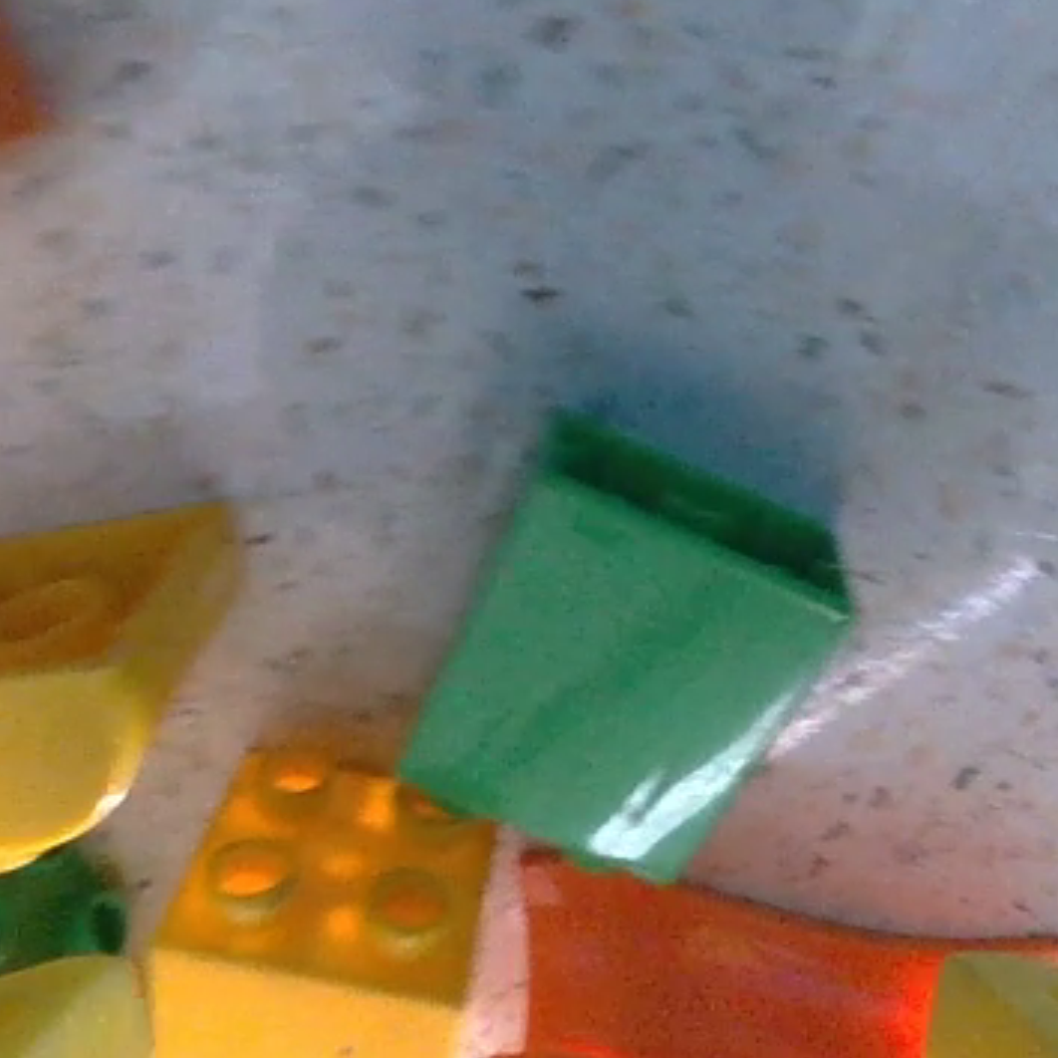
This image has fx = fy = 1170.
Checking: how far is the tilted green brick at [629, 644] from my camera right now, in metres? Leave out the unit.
0.108
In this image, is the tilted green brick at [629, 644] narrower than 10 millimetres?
no
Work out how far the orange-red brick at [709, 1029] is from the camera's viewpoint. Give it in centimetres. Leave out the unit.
12.5
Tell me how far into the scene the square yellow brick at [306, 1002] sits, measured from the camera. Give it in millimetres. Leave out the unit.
113
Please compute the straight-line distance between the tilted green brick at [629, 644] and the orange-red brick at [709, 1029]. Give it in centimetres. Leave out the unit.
4.7
